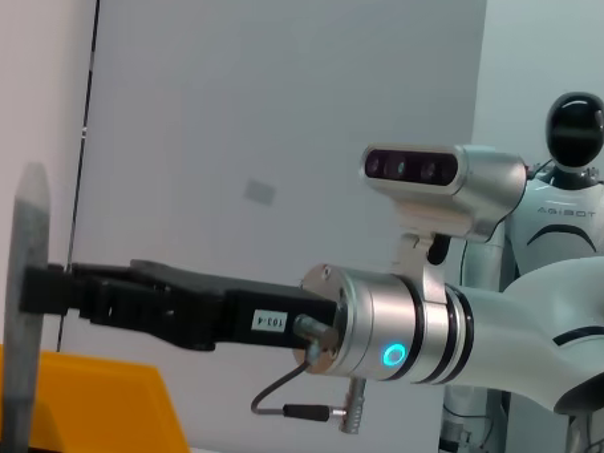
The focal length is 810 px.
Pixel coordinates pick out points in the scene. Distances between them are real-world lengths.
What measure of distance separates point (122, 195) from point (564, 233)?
1582mm

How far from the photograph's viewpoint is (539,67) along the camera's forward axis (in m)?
2.465

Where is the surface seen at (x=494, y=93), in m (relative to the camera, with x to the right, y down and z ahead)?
(0.592, -0.409, 2.496)

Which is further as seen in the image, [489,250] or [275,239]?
[489,250]

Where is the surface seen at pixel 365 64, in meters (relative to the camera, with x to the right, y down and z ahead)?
(0.062, -0.156, 0.783)

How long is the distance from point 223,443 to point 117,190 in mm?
276

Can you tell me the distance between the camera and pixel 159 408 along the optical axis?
516 millimetres

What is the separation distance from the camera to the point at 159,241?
819 mm

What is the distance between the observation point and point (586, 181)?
2158 millimetres

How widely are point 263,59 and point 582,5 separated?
191.9 cm

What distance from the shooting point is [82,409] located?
52.5cm

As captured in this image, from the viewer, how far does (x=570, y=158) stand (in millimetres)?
2093

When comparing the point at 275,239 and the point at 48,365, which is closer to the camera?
the point at 48,365

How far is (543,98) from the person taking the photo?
246.2 centimetres

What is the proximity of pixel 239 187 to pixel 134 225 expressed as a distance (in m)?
0.117

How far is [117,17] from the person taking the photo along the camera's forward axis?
2.769ft

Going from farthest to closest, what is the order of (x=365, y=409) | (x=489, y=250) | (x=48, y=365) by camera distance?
1. (x=489, y=250)
2. (x=365, y=409)
3. (x=48, y=365)

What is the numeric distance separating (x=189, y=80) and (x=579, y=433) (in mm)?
1855

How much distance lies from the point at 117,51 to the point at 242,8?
0.453ft

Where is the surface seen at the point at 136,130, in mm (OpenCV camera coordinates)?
(-169, -98, 832)

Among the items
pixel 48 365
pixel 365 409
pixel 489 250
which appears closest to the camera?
pixel 48 365

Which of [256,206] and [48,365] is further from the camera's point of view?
[256,206]

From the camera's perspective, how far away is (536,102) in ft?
8.092
